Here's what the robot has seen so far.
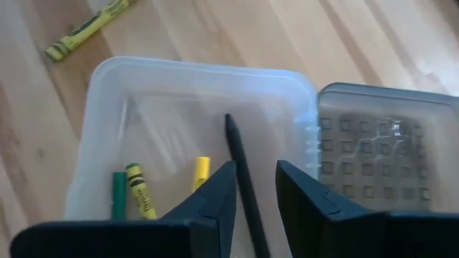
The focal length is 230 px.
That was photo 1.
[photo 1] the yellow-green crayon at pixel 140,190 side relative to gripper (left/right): left
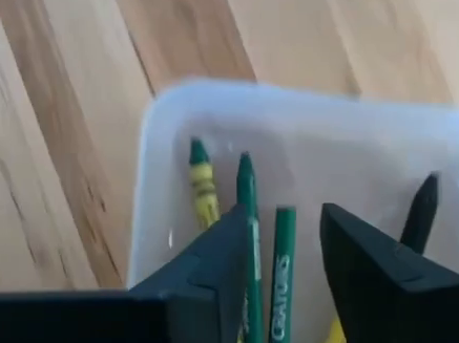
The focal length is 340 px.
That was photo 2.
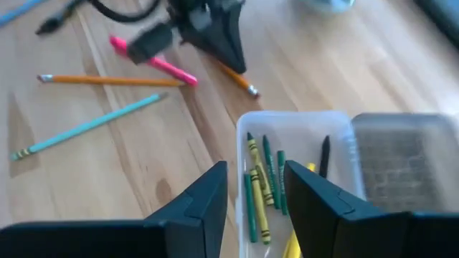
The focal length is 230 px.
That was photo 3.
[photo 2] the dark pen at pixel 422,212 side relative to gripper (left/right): right
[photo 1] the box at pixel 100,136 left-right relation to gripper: left
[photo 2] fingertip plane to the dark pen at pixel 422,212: 4 cm
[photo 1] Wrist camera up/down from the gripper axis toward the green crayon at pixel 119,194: down
